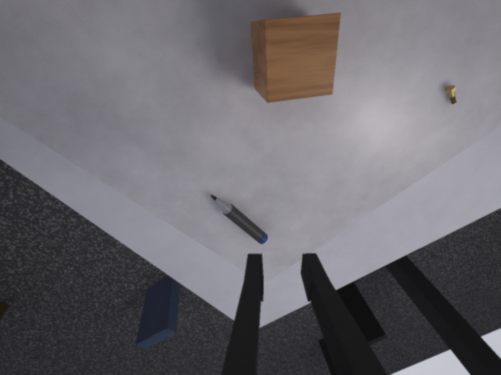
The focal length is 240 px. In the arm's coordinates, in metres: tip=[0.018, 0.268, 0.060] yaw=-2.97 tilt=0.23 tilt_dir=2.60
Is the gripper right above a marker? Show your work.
Marker: pixel (241, 220)
Where the gripper would land: (248, 169)
Error right in the image ≈ -0.011 m
Error up in the image ≈ -0.060 m
Image right, in the arm's axes = (cos(yaw), sin(yaw)) = (cos(-2.97), sin(-2.97)) = (-0.985, -0.171)
Image up, in the arm's axes = (-sin(yaw), cos(yaw)) = (0.171, -0.985)
Move = error right × image right + error up × image up = -0.011 × (-0.985, -0.171) + (-0.060) × (0.171, -0.985) = (0.001, 0.061) m
Goal = tip + move = (0.018, 0.268) + (0.001, 0.061) = (0.019, 0.329) m
Length of the move = √(0.001² + 0.061²) = 0.061 m
Lined up (within 0.02 m)? 0.061 ≥ 0.02, so no
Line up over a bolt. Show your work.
Bolt: pixel (451, 93)
Where the gripper would land: (248, 169)
Error right in the image ≈ 0.217 m
Error up in the image ≈ 0.073 m
Image right, in the arm's axes = (cos(yaw), sin(yaw)) = (cos(-2.97), sin(-2.97)) = (-0.985, -0.171)
Image up, in the arm's axes = (-sin(yaw), cos(yaw)) = (0.171, -0.985)
Move = error right × image right + error up × image up = 0.217 × (-0.985, -0.171) + 0.073 × (0.171, -0.985) = (-0.201, -0.109) m
Goal = tip + move = (0.018, 0.268) + (-0.201, -0.109) = (-0.183, 0.159) m
Length of the move = √((-0.201)² + (-0.109)²) = 0.229 m
Lined up before the move (within 0.02 m)? 0.229 ≥ 0.02, so no
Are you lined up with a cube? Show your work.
Cube: pixel (295, 56)
Where the gripper would land: (248, 169)
Error right in the image ≈ 0.026 m
Error up in the image ≈ 0.114 m
Image right, in the arm's axes = (cos(yaw), sin(yaw)) = (cos(-2.97), sin(-2.97)) = (-0.985, -0.171)
Image up, in the arm's axes = (-sin(yaw), cos(yaw)) = (0.171, -0.985)
Move = error right × image right + error up × image up = 0.026 × (-0.985, -0.171) + 0.114 × (0.171, -0.985) = (-0.006, -0.117) m
Goal = tip + move = (0.018, 0.268) + (-0.006, -0.117) = (0.012, 0.151) m
Length of the move = √((-0.006)² + (-0.117)²) = 0.117 m
Lined up (within 0.02 m)? 0.117 ≥ 0.02, so no
